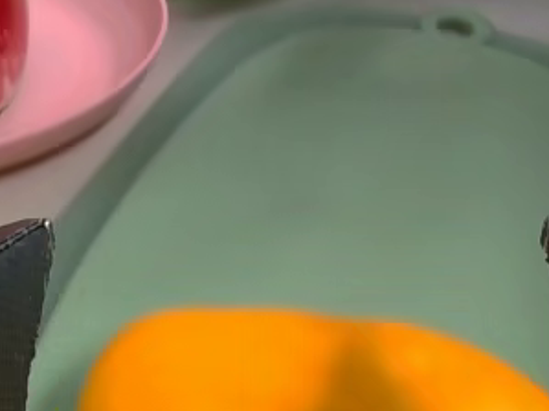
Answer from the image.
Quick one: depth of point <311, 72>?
About 30.5 centimeters
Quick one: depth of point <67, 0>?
About 34.3 centimeters
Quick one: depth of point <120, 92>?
About 27.0 centimeters
